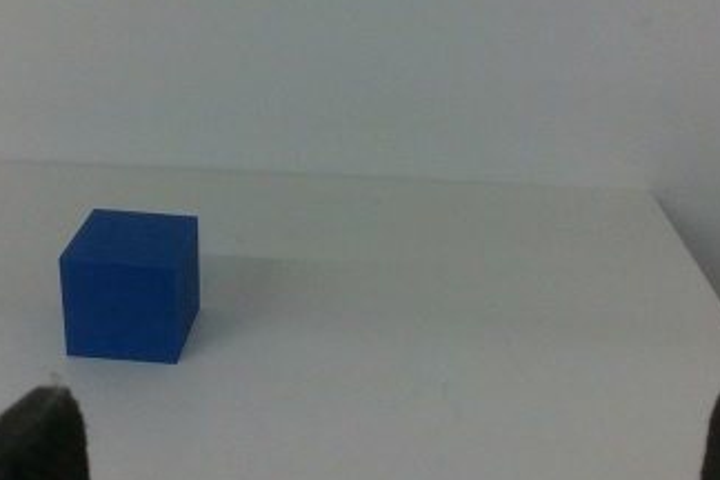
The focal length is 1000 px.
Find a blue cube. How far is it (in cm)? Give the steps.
Location: (132, 252)
Opposite edges: (124, 359), (135, 213)
Size in pixels = √((135 − 124)² + (359 − 213)²) = 146 px
Real size ≈ 6.8 cm
Distance from the camera = focal length × real size ÷ size in pixels = 1000 × 6.8 ÷ 146 = 46.6 cm
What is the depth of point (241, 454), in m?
0.398
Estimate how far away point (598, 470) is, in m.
0.401
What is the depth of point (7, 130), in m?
0.641
